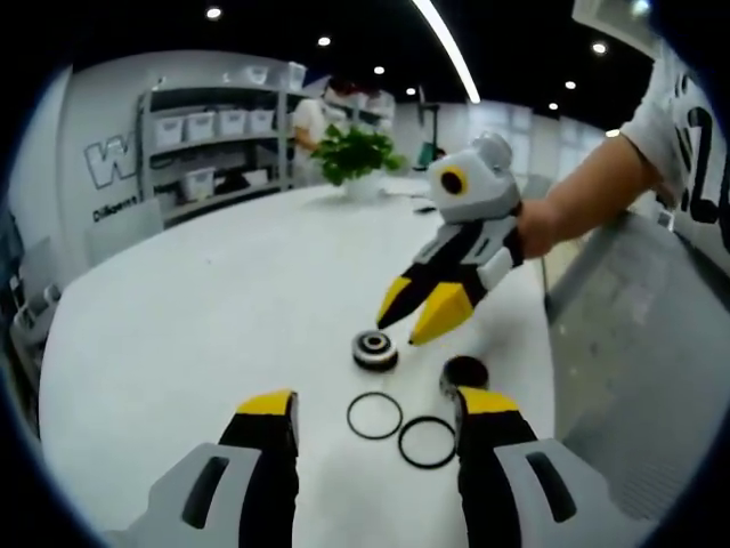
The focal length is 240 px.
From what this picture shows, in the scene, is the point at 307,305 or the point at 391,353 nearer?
the point at 391,353

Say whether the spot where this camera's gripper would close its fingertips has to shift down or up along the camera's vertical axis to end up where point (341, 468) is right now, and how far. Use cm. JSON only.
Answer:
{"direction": "down", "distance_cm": 6.8}

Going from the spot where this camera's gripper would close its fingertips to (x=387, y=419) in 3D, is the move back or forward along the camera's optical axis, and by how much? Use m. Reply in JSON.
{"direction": "forward", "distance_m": 0.049}

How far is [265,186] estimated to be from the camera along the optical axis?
2246 mm

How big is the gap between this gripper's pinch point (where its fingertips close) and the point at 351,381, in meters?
0.09

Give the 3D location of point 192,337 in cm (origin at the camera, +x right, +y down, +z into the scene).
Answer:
(-21.7, 6.8, 22.8)

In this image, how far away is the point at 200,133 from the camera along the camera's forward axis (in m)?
1.37

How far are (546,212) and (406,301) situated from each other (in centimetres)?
18.0

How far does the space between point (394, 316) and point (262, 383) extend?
13.2cm

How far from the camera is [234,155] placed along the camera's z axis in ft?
7.21

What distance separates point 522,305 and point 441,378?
19.5 centimetres

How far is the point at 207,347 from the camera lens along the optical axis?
0.22 meters

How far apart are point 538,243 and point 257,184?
272.1cm

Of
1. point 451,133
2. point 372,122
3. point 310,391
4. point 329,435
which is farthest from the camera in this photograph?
point 451,133

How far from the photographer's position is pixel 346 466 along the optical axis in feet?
0.42

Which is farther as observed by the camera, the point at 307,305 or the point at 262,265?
the point at 262,265

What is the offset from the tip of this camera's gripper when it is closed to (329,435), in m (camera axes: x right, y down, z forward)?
(-0.036, 0.055, 0.035)

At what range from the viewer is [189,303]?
289 millimetres

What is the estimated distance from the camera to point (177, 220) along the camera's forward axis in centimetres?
181.6

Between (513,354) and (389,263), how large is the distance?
0.25 m

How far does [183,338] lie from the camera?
8.82 inches

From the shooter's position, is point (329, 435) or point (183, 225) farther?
point (183, 225)

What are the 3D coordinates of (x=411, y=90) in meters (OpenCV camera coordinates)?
(0.841, -4.174, 4.094)

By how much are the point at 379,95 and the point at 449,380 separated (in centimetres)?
492.8

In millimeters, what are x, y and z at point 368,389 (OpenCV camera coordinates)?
(-3, 92, 190)

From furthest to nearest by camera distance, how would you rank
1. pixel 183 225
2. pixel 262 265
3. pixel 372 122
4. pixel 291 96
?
pixel 372 122 > pixel 291 96 > pixel 183 225 > pixel 262 265

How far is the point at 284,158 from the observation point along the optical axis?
2213mm
